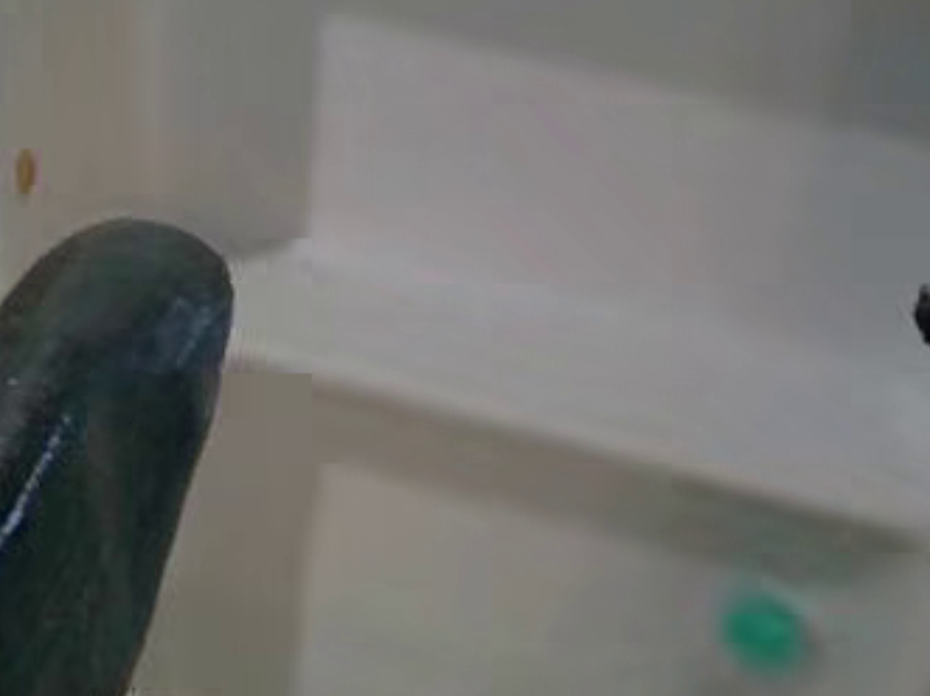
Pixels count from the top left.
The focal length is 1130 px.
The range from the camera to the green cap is 40.5cm.
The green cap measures 3.3cm across.
